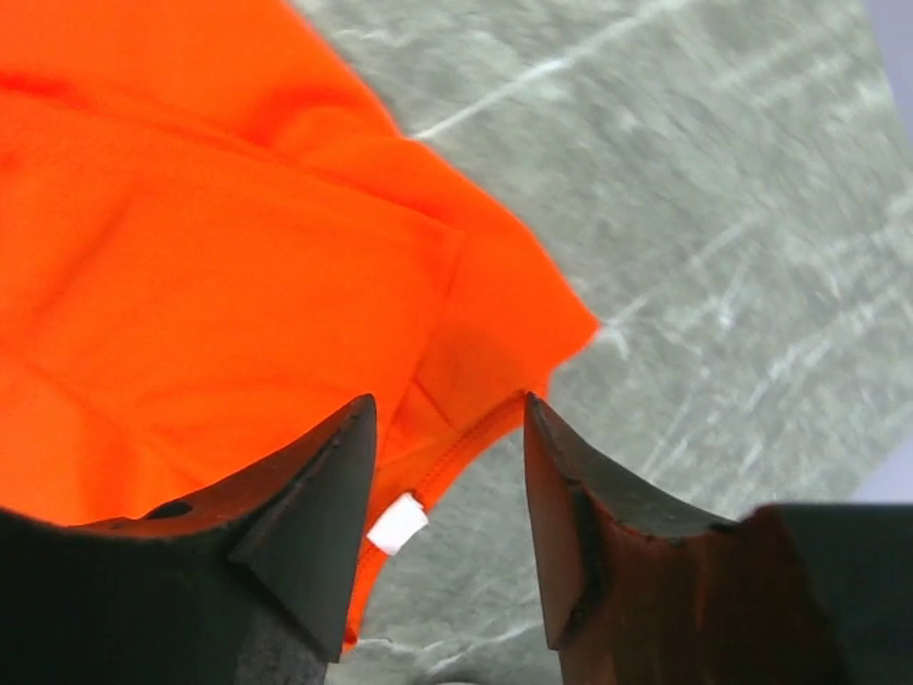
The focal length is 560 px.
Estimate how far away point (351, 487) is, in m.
0.121
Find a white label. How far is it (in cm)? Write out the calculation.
Pixel: (404, 517)
Edge pixels: (378, 546), (420, 503)
Apparent size = √((420 - 378)² + (546 - 503)²) = 60 px
True size ≈ 2.7 cm
Distance from the camera = focal length · true size / apparent size = 560 · 2.7 / 60 = 25.2 cm
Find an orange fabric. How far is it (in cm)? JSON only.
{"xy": [236, 256], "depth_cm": 19.0}
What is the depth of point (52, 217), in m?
0.175
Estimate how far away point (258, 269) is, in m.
0.193
